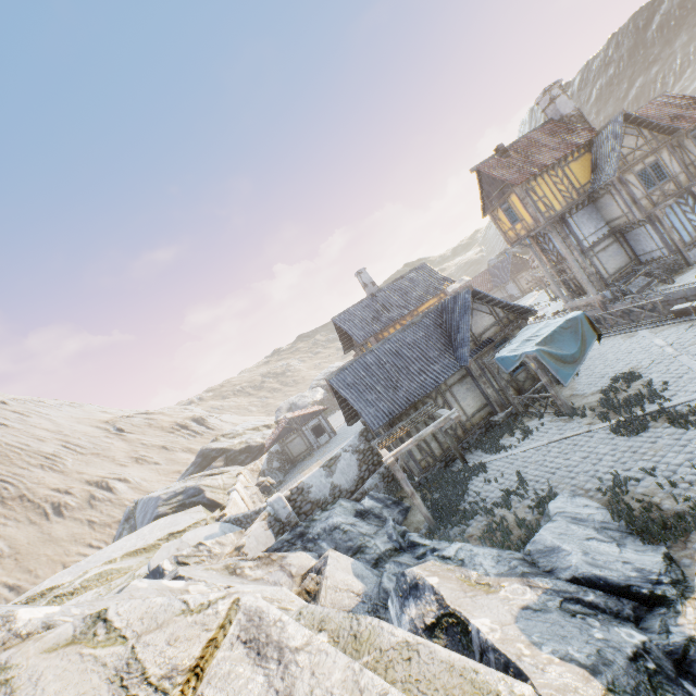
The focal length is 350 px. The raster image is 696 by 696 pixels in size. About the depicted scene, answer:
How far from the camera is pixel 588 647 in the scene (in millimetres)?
5105

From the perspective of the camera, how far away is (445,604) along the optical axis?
631cm

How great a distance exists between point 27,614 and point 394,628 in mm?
4705

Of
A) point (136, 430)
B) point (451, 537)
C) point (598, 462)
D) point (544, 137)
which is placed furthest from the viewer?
point (136, 430)

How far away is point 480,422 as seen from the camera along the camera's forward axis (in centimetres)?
1695

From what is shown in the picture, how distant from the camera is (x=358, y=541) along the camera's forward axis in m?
12.1

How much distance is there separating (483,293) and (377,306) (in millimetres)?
12595

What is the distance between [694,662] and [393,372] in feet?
42.8

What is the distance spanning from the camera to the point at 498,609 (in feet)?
19.9

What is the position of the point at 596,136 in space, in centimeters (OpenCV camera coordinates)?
(1620, -1379, 2269)

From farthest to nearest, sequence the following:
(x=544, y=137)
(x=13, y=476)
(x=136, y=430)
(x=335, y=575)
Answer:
(x=136, y=430) > (x=13, y=476) > (x=544, y=137) > (x=335, y=575)

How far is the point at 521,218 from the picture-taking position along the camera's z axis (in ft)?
77.8

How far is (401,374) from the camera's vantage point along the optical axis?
17172mm

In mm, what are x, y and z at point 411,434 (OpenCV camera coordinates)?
(2942, 3998, 16094)

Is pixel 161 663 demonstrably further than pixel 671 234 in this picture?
No

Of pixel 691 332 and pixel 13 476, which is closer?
pixel 691 332

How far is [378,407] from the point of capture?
52.5 feet

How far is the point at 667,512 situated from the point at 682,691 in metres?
4.14

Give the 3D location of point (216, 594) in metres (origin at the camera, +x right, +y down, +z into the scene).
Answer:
(-1.68, 3.17, 4.47)

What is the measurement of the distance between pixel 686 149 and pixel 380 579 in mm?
30987

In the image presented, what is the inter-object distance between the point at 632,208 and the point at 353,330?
19339 mm

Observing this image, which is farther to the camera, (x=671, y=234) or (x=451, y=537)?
(x=671, y=234)

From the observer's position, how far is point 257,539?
1462 cm
